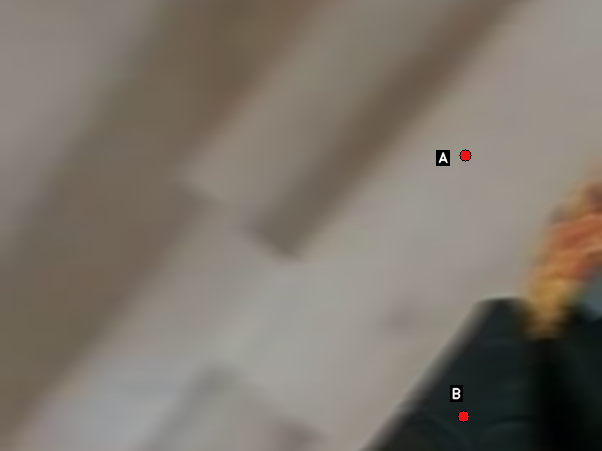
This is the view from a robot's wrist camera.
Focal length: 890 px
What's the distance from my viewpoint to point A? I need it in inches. 10.9 inches or so.
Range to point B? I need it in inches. It's roughly 2.9 inches from the lens.
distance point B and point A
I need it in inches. About 8.4 inches, straight-line.
